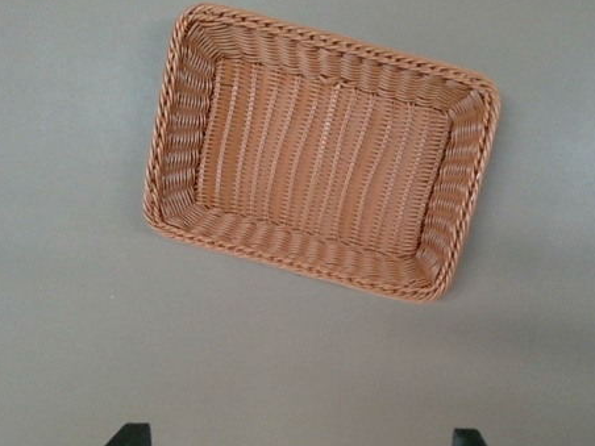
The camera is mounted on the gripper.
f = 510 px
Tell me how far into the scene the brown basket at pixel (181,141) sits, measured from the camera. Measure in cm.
Close to 58.1 centimetres.

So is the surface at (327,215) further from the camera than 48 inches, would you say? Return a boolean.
false

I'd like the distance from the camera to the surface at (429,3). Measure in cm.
Its depth is about 56.8 centimetres.

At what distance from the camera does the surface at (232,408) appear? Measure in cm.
Estimated at 64.4 centimetres.

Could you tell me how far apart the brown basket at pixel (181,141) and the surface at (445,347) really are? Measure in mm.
About 392 millimetres apart.

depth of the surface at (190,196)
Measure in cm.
The depth is 61.2 centimetres.

